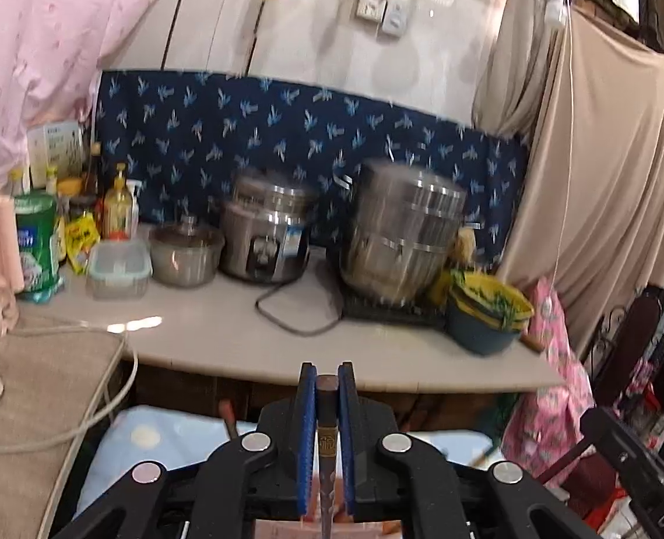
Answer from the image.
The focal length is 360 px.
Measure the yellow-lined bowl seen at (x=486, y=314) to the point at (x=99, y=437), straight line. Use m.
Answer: 0.828 m.
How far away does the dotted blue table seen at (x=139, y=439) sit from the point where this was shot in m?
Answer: 0.437 m.
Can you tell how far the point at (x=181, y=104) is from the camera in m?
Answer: 0.923 m.
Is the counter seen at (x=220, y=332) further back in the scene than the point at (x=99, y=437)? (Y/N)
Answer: Y.
